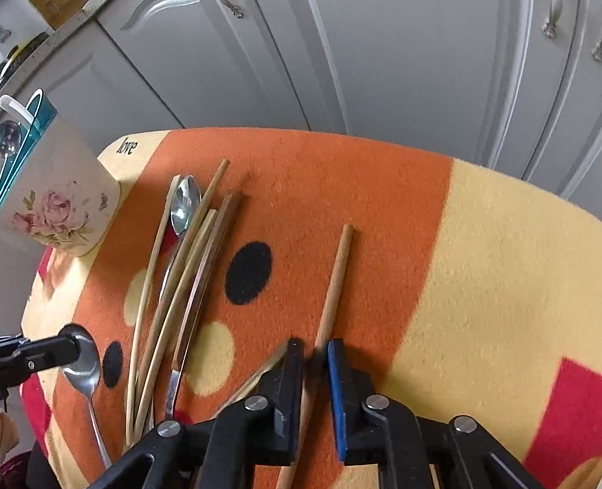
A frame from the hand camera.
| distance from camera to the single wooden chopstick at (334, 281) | 134 mm |
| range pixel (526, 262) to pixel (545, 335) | 38 mm |
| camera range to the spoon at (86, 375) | 138 mm |
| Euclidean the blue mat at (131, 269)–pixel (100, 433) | not visible |
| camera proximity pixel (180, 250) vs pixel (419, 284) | pixel (419, 284) |
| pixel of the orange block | not found |
